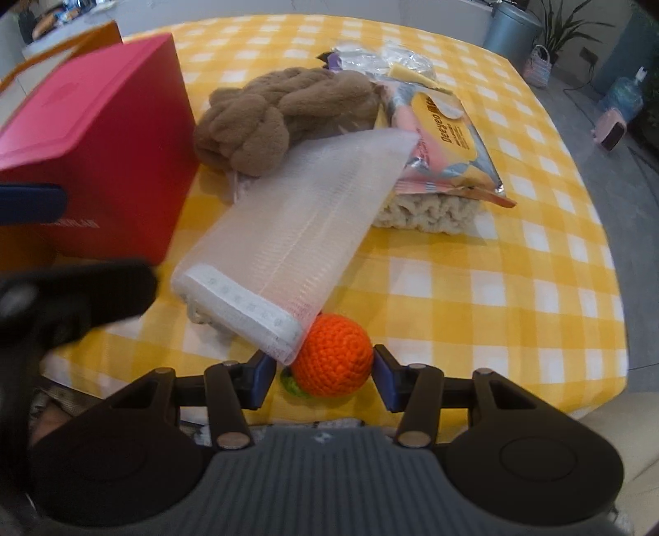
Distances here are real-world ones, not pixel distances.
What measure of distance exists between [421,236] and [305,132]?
0.11m

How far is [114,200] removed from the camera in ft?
0.44

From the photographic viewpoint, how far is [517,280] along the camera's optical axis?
0.697 feet

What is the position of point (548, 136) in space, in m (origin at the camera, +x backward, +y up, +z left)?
(-0.294, 0.189, -0.295)

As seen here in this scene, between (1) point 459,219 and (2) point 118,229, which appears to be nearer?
(2) point 118,229

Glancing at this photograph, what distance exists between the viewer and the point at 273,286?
14.6 cm

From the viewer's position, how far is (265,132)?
6.85 inches

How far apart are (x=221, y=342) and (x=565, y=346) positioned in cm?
26.8

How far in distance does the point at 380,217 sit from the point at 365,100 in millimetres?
83

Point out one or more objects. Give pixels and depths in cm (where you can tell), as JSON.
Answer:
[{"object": "knotted brown plush", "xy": [264, 120], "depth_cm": 17.4}, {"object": "tablecloth", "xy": [494, 297], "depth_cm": 20.6}, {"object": "orange crocheted ball", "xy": [334, 360]}, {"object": "yellow wipes pack", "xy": [449, 136], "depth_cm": 18.0}, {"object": "cream knit", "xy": [428, 212], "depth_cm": 20.4}, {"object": "white mesh pouch", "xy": [297, 231]}]

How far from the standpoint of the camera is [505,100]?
310 mm

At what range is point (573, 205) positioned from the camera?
0.823 ft

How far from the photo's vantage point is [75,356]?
0.17 metres

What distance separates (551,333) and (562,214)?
13.4 cm

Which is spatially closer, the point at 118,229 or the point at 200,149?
the point at 118,229

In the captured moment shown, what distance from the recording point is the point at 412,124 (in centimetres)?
17.4

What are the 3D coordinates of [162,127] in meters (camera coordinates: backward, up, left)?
(-0.165, 0.100, 0.107)

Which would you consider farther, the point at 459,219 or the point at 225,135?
the point at 459,219
